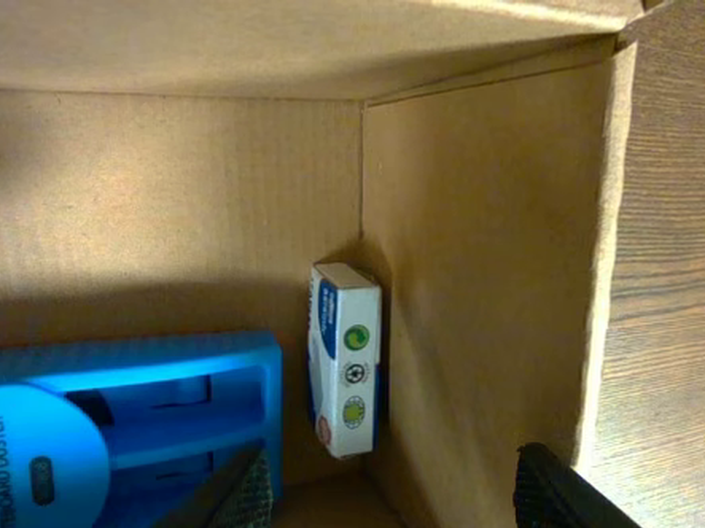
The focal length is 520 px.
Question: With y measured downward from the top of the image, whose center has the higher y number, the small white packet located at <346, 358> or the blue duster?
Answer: The blue duster

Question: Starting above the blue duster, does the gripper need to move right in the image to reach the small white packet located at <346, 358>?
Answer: Yes

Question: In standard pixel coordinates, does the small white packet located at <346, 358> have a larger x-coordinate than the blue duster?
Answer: Yes

